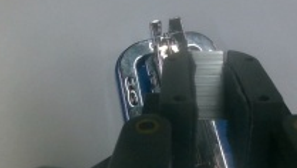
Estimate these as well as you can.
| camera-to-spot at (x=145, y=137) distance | 6.9 cm |
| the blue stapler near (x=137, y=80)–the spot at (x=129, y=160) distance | 9.5 cm |
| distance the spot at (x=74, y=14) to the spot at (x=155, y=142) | 14.3 cm |
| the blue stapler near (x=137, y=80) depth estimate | 15.6 cm |
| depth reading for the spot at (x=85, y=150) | 16.4 cm |
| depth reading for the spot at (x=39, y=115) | 17.1 cm |
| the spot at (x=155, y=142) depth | 6.7 cm |
